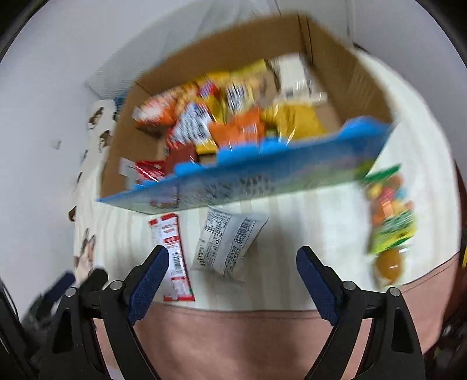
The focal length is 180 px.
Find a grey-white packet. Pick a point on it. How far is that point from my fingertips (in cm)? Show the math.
Where the fingertips would meet: pixel (233, 248), depth ≈ 12.9 cm
Grey-white packet: pixel (228, 245), depth ≈ 20.7 cm
Ahead = object depth − fingertip depth = 20.7 − 12.9 = 7.8 cm
Right of the fingertips ≈ -0.6 cm
Down from the fingertips ≈ 1.9 cm
Total distance = √(ahead² + right² + down²) = √(7.8² + (-0.6)² + 1.9²) = 8.1 cm
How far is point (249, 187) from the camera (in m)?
0.177
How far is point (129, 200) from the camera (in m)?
0.195
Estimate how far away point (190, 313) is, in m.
0.221
